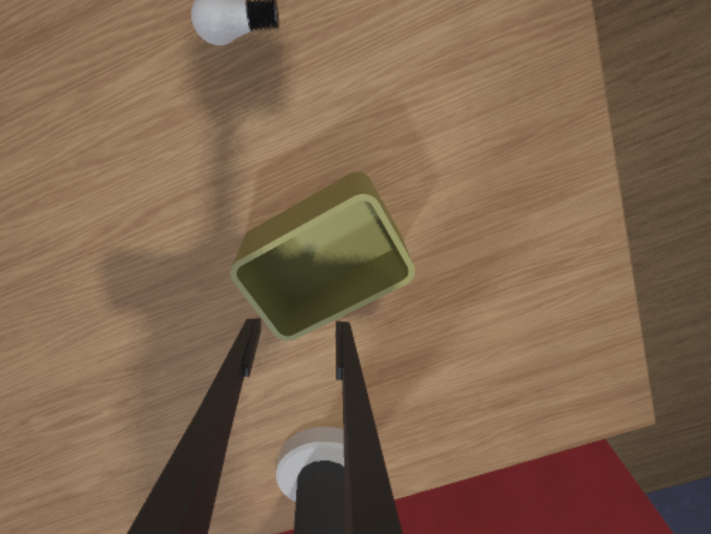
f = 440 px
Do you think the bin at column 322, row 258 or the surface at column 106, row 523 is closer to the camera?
The bin at column 322, row 258 is closest.
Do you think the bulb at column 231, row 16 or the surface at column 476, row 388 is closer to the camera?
The bulb at column 231, row 16 is closest.
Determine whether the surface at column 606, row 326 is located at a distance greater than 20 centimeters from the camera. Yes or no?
yes
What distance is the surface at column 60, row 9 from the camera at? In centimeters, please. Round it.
Somewhere near 25 centimeters.
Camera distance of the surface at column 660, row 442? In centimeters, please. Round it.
Estimated at 151 centimeters.
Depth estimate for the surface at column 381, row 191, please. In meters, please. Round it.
About 0.32 meters from the camera.
